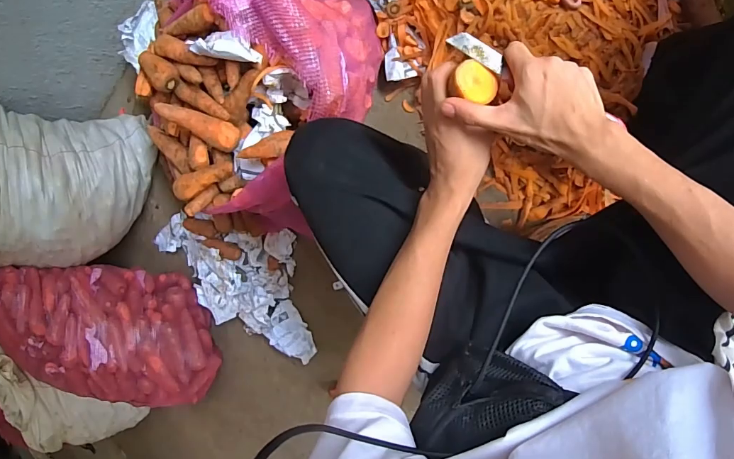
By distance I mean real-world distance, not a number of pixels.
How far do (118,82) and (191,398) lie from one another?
92.1 centimetres

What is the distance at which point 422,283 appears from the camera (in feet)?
1.312

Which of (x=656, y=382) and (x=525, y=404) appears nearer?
(x=656, y=382)

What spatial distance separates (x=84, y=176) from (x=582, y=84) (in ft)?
3.364

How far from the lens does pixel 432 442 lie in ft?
1.143

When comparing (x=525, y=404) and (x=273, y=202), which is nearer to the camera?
(x=525, y=404)

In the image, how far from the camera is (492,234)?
0.437 m

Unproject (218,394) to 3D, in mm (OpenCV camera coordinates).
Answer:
(-488, 536, 1279)

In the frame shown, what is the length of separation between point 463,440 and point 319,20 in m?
0.586

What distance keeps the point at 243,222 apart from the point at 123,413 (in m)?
0.861

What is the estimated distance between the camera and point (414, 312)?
0.396 meters

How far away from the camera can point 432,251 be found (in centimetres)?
40.1

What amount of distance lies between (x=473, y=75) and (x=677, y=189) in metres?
0.197

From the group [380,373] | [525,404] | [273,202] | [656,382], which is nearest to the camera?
[656,382]

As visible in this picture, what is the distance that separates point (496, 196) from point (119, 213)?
0.894m

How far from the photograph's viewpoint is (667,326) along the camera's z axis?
313mm

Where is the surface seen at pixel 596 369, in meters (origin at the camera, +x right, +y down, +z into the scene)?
(0.195, 0.132, 0.335)

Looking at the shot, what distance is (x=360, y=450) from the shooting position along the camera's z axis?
317 millimetres

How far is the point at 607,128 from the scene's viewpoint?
30.1cm

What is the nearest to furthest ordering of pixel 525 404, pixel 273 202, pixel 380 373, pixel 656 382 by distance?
1. pixel 656 382
2. pixel 525 404
3. pixel 380 373
4. pixel 273 202

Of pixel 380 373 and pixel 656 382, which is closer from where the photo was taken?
pixel 656 382

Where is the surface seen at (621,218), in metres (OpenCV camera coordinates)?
(0.224, -0.005, 0.342)

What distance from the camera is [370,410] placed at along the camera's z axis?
0.354 meters
